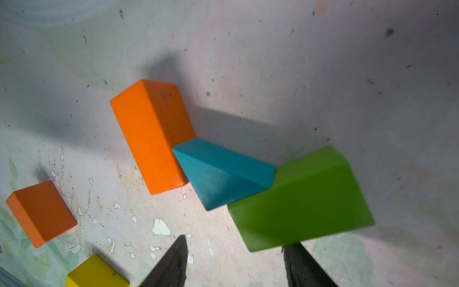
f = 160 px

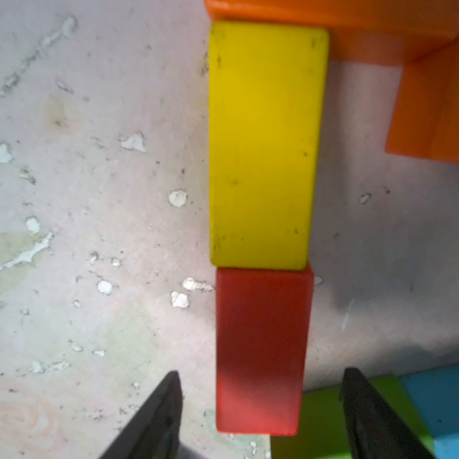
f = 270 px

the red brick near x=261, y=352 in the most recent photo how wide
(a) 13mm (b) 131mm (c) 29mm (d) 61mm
c
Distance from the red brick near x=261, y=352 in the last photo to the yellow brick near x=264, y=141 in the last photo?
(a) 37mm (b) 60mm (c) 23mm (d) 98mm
b
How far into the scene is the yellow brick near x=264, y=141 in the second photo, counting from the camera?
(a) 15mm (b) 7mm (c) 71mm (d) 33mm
c
